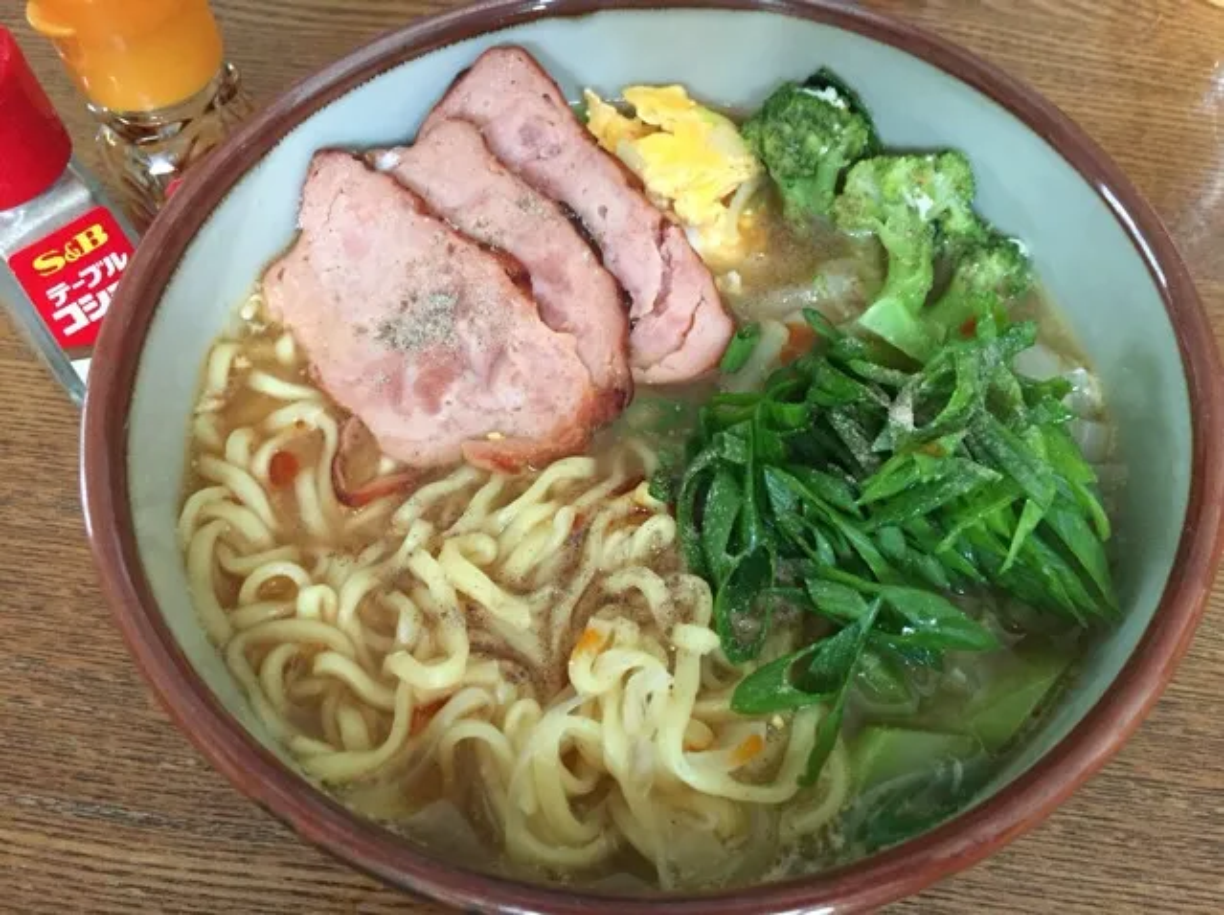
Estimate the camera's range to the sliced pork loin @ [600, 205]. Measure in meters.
0.325

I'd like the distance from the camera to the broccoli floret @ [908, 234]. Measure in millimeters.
324

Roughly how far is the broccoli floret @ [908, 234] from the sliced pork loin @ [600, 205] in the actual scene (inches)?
2.3

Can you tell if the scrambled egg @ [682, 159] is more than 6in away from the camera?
Yep.

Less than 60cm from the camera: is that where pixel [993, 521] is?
Yep.

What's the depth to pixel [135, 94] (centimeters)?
31.7

